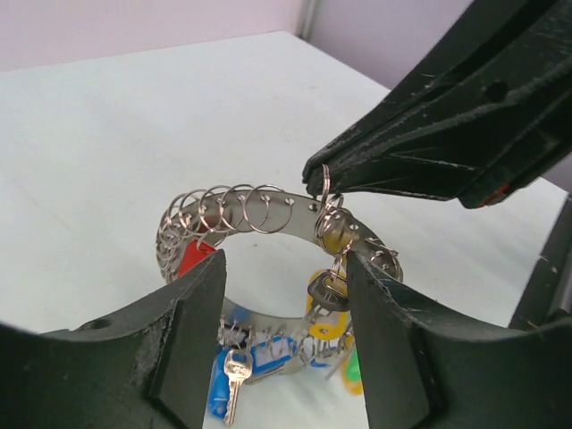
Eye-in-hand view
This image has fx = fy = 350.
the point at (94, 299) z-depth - 29.7 centimeters
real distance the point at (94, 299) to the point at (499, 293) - 43.1 centimeters
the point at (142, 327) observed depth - 7.0 centimeters
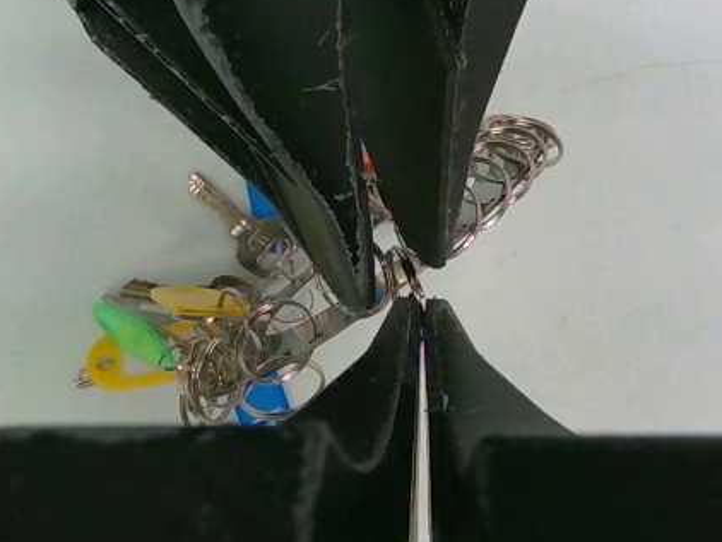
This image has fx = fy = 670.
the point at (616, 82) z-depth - 39.4 centimeters
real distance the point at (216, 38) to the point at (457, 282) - 27.4 centimeters
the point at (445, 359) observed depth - 10.5 centimeters
